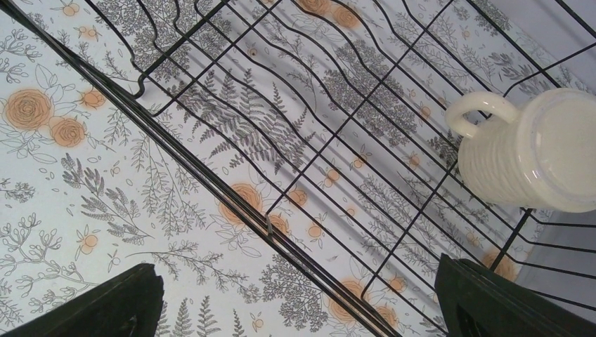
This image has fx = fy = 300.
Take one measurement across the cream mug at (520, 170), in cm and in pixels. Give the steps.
Physical size ≈ 8.6 cm
Edges: (520, 107), (520, 206)
Apparent size = 206 - 107 = 99 px
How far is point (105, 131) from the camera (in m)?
0.29
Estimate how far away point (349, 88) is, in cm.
33.2
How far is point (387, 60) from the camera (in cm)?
34.3
